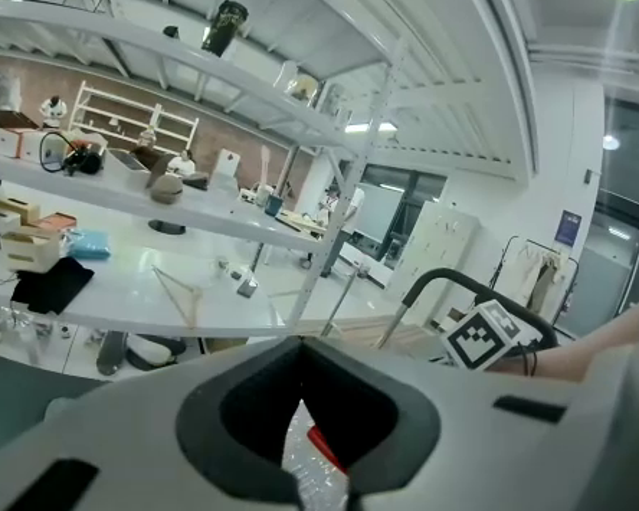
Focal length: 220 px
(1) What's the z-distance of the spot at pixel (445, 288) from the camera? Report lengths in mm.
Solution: Looks like 3118 millimeters.
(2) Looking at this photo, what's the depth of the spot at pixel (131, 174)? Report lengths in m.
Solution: It's roughly 0.422 meters from the lens.
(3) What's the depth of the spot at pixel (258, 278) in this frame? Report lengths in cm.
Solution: 270.0 centimeters, roughly.
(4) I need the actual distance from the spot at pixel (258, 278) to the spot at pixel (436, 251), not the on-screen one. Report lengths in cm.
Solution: I get 265.8 centimeters.
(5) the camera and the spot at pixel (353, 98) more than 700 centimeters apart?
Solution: no
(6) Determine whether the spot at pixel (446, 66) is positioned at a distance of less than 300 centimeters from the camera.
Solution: yes
